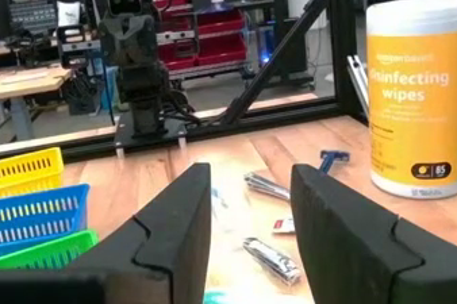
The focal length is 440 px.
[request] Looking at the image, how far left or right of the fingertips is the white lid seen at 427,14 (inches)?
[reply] Right: 7.5 inches
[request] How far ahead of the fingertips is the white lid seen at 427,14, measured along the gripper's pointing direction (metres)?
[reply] 0.323 metres
